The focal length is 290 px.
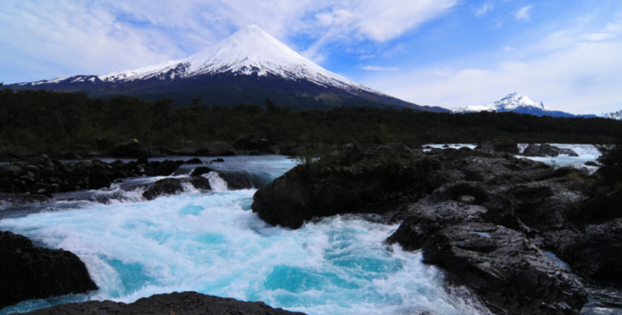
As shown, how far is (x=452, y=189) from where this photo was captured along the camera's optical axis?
26.4 feet

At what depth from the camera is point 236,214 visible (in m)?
9.22

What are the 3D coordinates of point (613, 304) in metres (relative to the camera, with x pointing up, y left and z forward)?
(-2.16, -4.45, 4.20)

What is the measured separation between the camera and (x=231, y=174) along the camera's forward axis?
1505cm

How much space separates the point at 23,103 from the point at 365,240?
37624 millimetres

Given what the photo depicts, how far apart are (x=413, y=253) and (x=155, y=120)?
47.0 m

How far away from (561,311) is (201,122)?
50870mm

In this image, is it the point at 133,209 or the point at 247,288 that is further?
the point at 133,209

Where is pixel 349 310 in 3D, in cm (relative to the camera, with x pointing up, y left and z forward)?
(-225, -56, 419)

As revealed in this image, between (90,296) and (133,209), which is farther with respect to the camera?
(133,209)

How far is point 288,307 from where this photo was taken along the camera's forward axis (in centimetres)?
431

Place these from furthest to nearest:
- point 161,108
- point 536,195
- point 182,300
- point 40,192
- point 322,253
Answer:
1. point 161,108
2. point 40,192
3. point 536,195
4. point 322,253
5. point 182,300

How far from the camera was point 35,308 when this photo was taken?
13.7ft

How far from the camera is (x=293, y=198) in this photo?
8.54m

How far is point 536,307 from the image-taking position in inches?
148

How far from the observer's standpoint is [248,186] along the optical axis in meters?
14.7

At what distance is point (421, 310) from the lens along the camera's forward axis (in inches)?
158

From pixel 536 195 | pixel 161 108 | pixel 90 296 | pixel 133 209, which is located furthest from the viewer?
pixel 161 108

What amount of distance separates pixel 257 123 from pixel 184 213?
1789 inches

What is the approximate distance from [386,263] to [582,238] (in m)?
3.83

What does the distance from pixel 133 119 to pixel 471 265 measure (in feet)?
150

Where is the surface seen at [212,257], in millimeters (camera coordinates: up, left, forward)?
(-2139, 2107, 6074)

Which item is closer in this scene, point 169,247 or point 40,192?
point 169,247
